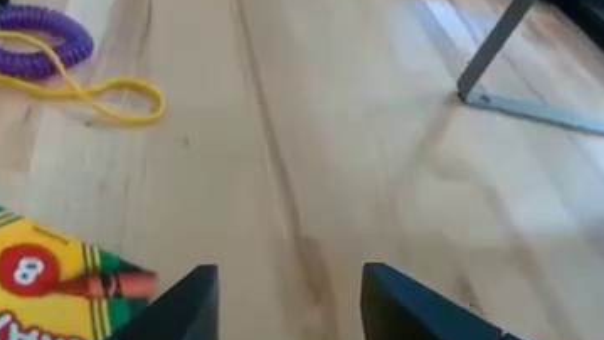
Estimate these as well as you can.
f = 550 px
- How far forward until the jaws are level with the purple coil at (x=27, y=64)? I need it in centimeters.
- Approx. 13.9 centimeters
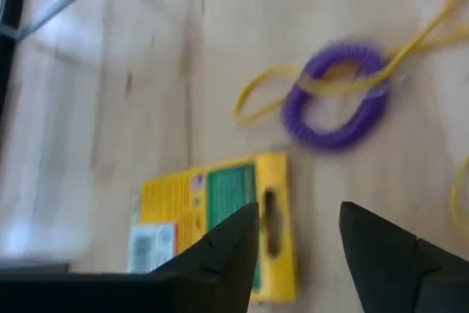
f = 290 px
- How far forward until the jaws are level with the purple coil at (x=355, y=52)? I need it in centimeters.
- Approx. 4.3 centimeters
